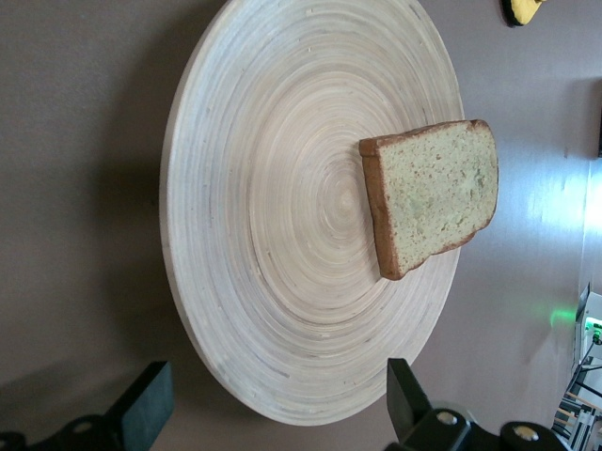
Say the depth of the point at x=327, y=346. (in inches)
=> 10.2 inches
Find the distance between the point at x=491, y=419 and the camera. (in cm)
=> 60.9 centimetres
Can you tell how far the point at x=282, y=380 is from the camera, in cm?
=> 21.6 centimetres
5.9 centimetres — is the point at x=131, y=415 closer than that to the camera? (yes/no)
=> no
